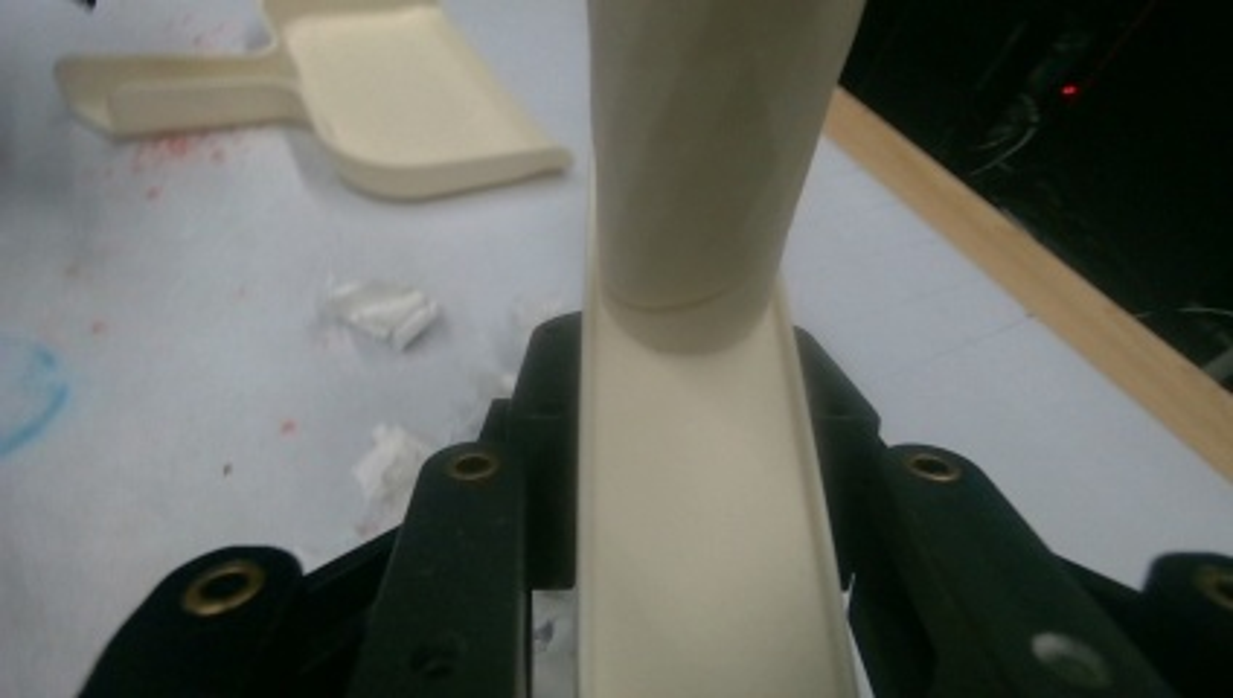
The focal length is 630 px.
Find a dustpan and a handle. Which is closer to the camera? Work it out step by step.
Dustpan: at (370, 74), depth: about 32.0 cm
Handle: at (135, 94), depth: about 24.7 cm
Compare the depths: 24.7 < 32.0
Closer to the camera: handle
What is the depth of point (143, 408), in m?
0.182
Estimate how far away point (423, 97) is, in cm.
31.5
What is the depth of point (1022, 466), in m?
0.234
